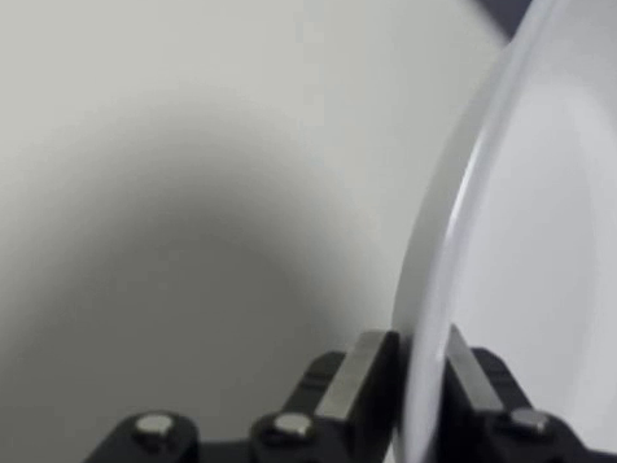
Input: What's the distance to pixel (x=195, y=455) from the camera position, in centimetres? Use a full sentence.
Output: Seen from the camera, pixel (x=195, y=455) lies at a depth of 12.4 centimetres.
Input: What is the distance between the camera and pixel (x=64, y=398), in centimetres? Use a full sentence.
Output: Along the camera's viewing axis, pixel (x=64, y=398) is 29.0 centimetres out.
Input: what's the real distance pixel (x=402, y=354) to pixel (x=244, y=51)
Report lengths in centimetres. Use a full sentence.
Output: From pixel (x=402, y=354) to pixel (x=244, y=51) it is 18.9 centimetres.
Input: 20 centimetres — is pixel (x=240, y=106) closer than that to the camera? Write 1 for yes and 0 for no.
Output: 0
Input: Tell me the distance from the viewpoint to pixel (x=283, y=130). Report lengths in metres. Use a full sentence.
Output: In camera coordinates, pixel (x=283, y=130) has a depth of 0.342 metres.
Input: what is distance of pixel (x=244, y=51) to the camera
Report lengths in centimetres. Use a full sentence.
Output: The camera sees pixel (x=244, y=51) at a depth of 32.2 centimetres.
